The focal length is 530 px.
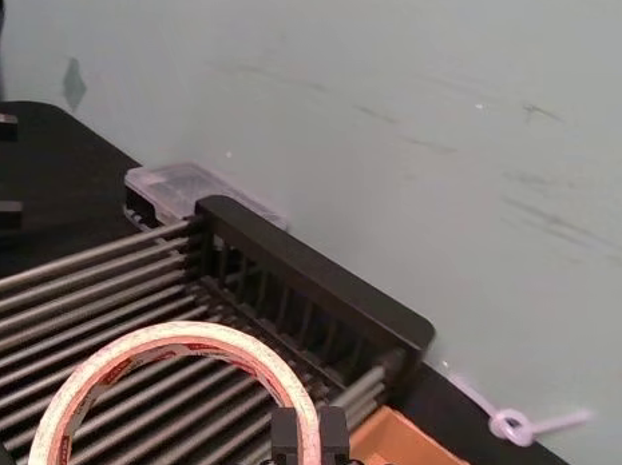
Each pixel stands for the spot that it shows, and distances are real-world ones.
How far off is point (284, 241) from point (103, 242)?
209 mm

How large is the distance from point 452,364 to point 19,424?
30.9 cm

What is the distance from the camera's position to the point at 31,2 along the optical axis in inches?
31.17

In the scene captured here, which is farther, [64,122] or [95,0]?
[64,122]

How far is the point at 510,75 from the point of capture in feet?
1.105

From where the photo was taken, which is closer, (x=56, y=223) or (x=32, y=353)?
(x=32, y=353)

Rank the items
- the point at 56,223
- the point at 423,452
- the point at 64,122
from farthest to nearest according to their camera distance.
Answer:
the point at 64,122, the point at 56,223, the point at 423,452

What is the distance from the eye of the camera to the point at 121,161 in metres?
0.667

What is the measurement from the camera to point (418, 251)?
0.414 m

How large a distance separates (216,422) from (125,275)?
134 millimetres

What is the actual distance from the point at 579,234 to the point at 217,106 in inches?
14.34

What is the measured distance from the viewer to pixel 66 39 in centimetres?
74.3

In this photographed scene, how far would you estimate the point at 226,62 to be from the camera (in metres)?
0.520

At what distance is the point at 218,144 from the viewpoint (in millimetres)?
559

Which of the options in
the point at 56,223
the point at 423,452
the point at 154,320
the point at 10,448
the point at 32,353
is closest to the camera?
the point at 10,448

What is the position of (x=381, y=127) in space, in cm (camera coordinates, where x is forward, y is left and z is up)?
(41.1, -5.4, 8.0)

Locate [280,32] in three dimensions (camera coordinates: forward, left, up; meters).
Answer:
(0.463, 0.027, 0.172)

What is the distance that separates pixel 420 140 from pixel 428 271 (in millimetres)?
100

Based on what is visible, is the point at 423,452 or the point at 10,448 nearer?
the point at 10,448

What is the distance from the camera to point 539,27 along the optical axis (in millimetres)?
319

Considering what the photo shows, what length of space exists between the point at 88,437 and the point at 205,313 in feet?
0.455

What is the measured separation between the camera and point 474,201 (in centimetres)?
37.2

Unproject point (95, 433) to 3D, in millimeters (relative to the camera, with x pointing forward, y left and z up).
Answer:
(306, 130, -122)
